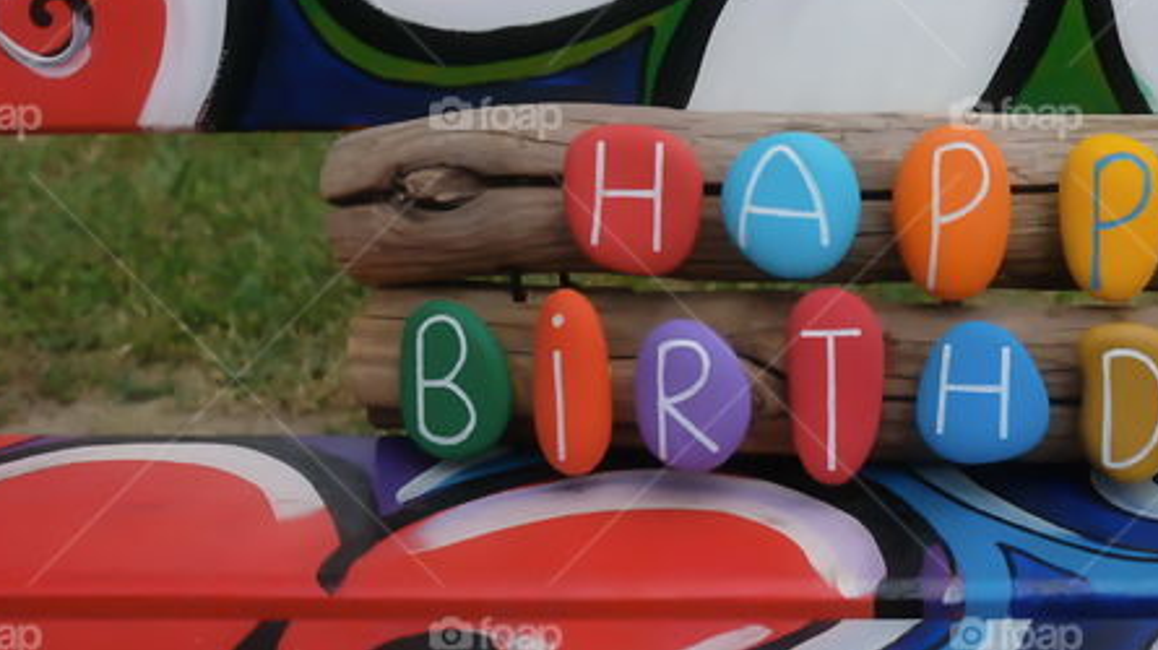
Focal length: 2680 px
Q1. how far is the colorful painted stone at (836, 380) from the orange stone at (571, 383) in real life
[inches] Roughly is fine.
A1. 3 in

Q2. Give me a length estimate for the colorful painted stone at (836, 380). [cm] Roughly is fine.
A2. Looks like 6 cm.

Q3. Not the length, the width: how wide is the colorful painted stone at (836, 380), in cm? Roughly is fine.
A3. My estimate is 3 cm.

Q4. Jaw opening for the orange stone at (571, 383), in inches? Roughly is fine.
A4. 1 in or so.

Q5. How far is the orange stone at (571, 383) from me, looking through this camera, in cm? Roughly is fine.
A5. 83 cm from the camera.

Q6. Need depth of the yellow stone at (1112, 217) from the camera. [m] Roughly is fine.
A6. I'd say 0.82 m.

